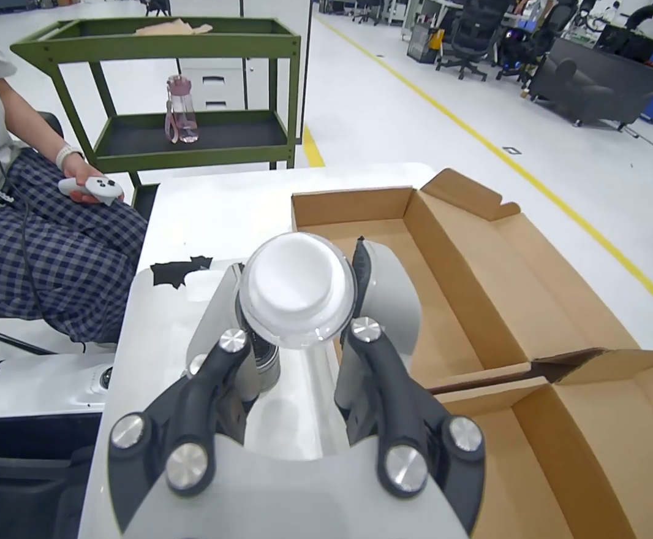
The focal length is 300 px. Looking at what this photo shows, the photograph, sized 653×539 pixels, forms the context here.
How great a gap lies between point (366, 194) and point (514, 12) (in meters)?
5.670

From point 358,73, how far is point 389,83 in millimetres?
431

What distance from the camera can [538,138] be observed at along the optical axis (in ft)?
8.627

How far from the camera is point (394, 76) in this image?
3401 mm

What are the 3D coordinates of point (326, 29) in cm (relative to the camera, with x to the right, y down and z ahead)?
(-0.2, -413.9, 484.7)

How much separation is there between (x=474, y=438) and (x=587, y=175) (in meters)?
3.045

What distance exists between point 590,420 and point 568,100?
418.4 cm

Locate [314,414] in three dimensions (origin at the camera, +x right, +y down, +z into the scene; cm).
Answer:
(-1.5, 16.2, 32.6)

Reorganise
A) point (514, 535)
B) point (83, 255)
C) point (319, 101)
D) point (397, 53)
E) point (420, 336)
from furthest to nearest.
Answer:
point (397, 53) → point (319, 101) → point (83, 255) → point (420, 336) → point (514, 535)

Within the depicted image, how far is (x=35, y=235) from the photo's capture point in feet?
1.606

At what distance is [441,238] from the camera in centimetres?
44.9

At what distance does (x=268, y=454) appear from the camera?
0.973 feet

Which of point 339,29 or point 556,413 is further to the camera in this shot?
point 339,29

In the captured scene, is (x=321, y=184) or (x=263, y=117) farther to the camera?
(x=263, y=117)

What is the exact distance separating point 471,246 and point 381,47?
5.277 meters

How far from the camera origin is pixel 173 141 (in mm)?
1011

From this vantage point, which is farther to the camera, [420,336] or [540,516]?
[420,336]

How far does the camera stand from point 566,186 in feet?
6.731

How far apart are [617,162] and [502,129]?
1.088m

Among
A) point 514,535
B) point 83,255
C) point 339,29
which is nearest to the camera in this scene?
point 514,535

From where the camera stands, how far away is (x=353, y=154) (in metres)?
2.002

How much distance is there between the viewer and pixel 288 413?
1.061 ft

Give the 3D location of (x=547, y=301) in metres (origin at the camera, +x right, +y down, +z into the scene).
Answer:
(0.340, 0.050, 0.453)
